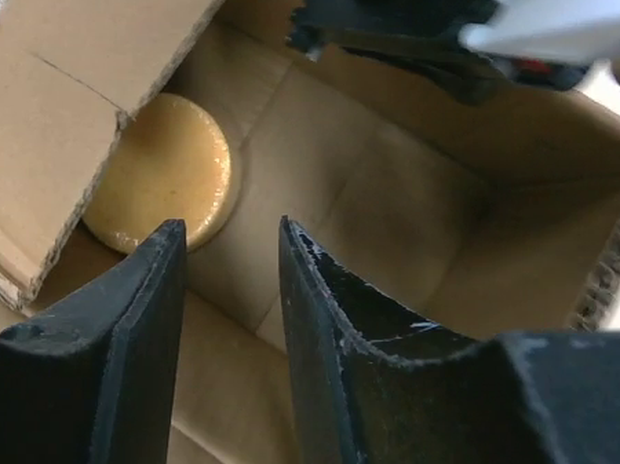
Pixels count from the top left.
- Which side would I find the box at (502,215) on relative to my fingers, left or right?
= right
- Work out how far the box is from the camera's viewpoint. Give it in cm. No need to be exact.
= 34
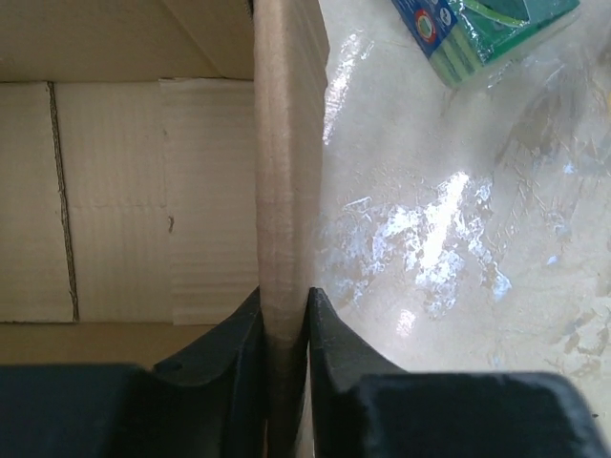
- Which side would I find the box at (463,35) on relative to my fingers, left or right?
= right
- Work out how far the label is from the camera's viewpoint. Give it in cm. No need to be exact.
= 27
